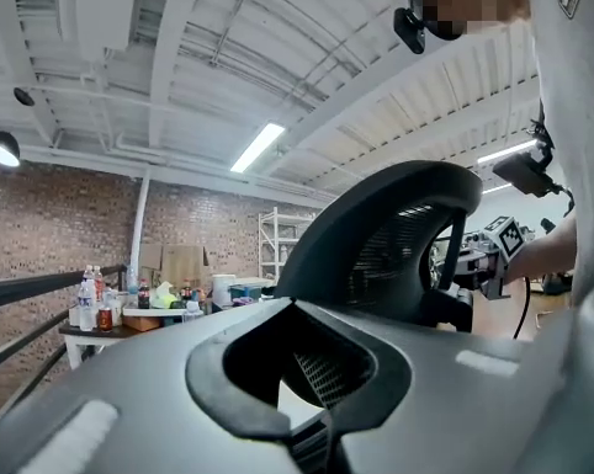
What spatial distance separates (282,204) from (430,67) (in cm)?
356.9

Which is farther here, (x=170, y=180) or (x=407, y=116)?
(x=170, y=180)

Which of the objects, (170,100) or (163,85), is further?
(170,100)

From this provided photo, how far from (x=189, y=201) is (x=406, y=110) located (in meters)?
3.743

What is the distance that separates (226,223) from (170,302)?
8.447ft

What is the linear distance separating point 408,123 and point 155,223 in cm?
433.5

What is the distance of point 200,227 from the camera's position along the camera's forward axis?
297.6cm

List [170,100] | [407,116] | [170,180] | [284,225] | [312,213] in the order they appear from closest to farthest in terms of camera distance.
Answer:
1. [170,100]
2. [407,116]
3. [170,180]
4. [284,225]
5. [312,213]

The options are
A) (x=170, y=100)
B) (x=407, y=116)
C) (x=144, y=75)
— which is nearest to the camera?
(x=144, y=75)

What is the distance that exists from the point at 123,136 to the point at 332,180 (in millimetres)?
4128

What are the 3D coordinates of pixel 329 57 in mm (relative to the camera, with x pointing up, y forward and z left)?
(1781, 1345, -351)

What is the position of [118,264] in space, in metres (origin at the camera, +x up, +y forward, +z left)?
(-0.490, 2.127, 2.627)

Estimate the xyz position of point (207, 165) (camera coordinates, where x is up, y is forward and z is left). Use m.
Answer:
(1.116, 2.627, 1.425)

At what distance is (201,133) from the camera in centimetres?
238.3

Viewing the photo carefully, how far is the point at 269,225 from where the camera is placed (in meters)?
3.875

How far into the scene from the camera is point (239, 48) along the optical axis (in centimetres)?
117.5

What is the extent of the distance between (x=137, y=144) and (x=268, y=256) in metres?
3.202

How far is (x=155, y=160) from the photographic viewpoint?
2333 millimetres

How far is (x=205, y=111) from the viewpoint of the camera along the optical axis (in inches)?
76.72

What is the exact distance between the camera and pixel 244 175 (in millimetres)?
3334

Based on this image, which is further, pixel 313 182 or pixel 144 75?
pixel 313 182

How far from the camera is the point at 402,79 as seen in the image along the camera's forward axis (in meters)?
1.301

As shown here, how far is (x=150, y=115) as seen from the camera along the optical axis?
1.526 meters
